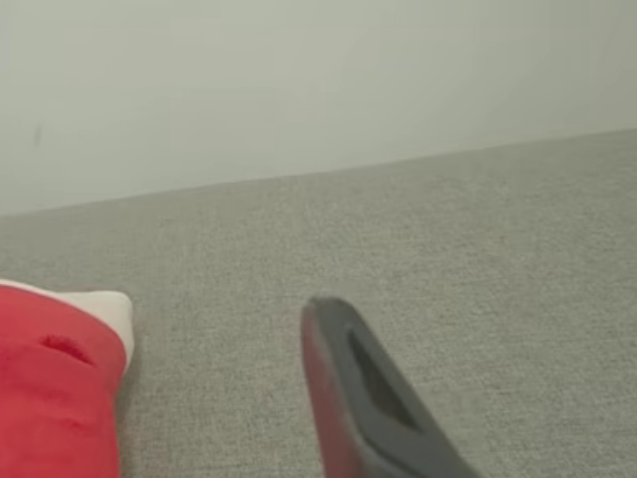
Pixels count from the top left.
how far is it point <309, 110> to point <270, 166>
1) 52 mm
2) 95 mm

1

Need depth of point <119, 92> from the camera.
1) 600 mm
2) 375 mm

1

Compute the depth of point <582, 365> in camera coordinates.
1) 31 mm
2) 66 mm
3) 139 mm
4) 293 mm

4

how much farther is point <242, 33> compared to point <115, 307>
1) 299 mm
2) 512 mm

1

